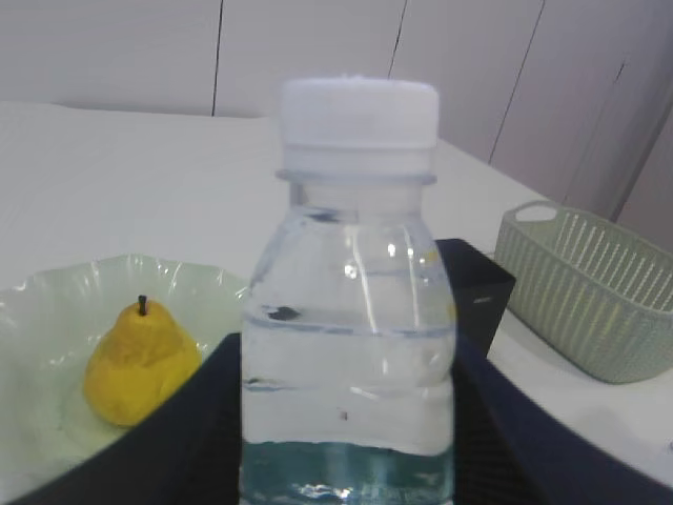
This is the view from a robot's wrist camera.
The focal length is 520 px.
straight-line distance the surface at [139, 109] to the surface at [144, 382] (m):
0.769
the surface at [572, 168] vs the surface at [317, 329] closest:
surface at [317, 329]
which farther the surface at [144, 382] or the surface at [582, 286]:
surface at [582, 286]
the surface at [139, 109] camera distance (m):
0.990
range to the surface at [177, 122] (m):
0.973
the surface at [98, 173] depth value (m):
0.715
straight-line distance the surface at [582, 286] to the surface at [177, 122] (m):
0.761
